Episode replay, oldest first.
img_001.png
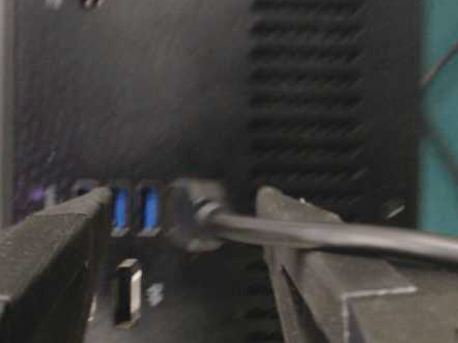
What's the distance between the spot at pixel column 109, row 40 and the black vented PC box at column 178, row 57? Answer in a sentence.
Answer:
The black vented PC box at column 178, row 57 lies at a distance from the spot at pixel column 109, row 40 of about 20 mm.
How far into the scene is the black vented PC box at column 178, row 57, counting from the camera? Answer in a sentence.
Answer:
The black vented PC box at column 178, row 57 appears at a camera distance of 187 mm.
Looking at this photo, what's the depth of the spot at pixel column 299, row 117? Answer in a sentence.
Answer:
The estimated depth of the spot at pixel column 299, row 117 from the camera is 192 mm.
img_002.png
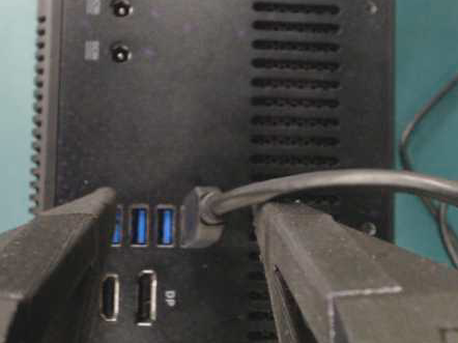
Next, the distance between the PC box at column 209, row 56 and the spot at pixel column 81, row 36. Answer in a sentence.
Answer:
The spot at pixel column 81, row 36 lies at a distance from the PC box at column 209, row 56 of about 45 mm.
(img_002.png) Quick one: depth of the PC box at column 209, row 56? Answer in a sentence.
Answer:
The PC box at column 209, row 56 sits 232 mm from the camera.
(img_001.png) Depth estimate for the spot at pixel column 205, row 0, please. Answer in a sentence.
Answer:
The camera is separated from the spot at pixel column 205, row 0 by 189 mm.
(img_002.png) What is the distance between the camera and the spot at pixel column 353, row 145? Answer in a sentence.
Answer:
From the lens, the spot at pixel column 353, row 145 is about 236 mm away.
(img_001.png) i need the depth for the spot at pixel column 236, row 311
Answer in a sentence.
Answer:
The distance between the lens and the spot at pixel column 236, row 311 is 188 mm.
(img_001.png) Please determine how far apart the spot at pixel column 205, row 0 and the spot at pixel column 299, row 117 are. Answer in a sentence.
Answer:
Between the spot at pixel column 205, row 0 and the spot at pixel column 299, row 117, the distance is 42 mm.
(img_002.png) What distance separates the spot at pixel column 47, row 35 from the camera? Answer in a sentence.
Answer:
The distance from the camera to the spot at pixel column 47, row 35 comes out to 226 mm.
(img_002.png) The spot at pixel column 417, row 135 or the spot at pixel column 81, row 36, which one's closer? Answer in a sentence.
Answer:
Depth-wise, of the spot at pixel column 81, row 36 and the spot at pixel column 417, row 135, the nearer is the spot at pixel column 81, row 36.
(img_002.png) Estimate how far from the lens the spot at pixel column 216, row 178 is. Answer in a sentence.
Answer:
From the lens, the spot at pixel column 216, row 178 is about 228 mm away.
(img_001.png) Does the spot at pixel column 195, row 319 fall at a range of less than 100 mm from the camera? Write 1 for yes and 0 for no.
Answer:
0
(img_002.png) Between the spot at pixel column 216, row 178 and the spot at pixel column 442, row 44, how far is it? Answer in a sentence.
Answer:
The distance from the spot at pixel column 442, row 44 to the spot at pixel column 216, row 178 is 334 mm.
